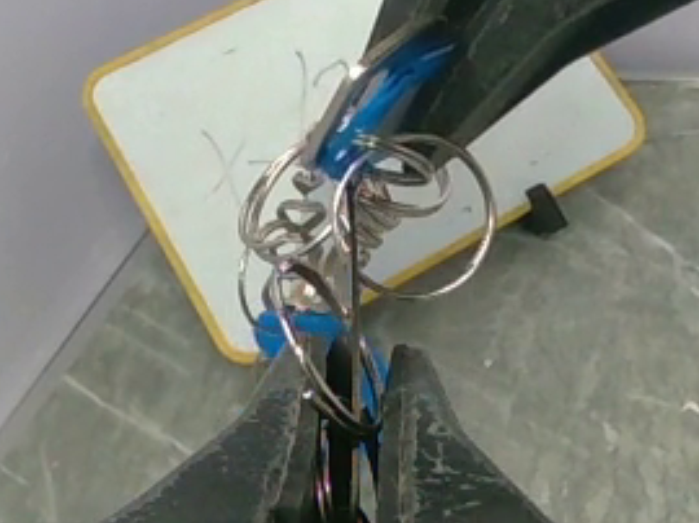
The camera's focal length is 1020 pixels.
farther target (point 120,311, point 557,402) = point 120,311
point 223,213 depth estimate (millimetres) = 611
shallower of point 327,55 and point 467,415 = point 467,415
